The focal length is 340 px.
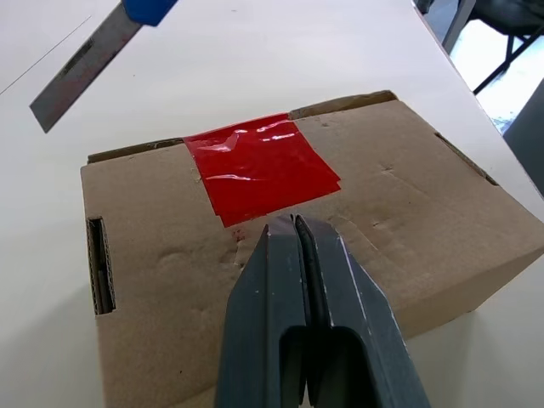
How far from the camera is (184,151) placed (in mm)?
136

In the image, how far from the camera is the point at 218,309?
3.60 inches

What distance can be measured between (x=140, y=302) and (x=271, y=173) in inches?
2.51

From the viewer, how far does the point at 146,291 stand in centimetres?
9.5

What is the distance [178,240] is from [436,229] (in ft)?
0.28

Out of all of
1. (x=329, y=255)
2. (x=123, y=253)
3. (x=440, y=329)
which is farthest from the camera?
(x=440, y=329)

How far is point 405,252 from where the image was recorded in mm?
105

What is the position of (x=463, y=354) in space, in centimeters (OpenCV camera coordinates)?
(8.2, 6.4, 13.9)

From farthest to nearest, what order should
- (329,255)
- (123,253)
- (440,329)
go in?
1. (440,329)
2. (123,253)
3. (329,255)

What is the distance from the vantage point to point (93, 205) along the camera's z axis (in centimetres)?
11.6

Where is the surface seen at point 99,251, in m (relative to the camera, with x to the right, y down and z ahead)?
(-0.053, 0.015, 0.104)

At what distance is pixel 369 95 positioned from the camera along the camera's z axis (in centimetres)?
16.8

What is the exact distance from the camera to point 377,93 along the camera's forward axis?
0.17 metres

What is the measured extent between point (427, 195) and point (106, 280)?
112 millimetres

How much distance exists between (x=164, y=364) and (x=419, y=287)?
0.238 feet

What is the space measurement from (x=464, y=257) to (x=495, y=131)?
20.9 centimetres

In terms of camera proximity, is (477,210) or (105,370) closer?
(105,370)

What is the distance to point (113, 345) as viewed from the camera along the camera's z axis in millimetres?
84

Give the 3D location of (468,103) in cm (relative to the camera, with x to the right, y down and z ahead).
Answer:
(17.4, -8.8, 28.8)

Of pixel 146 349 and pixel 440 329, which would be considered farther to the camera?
pixel 440 329

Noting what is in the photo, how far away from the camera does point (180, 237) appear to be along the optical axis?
0.11m

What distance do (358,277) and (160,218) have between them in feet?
0.24

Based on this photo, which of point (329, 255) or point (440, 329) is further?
point (440, 329)
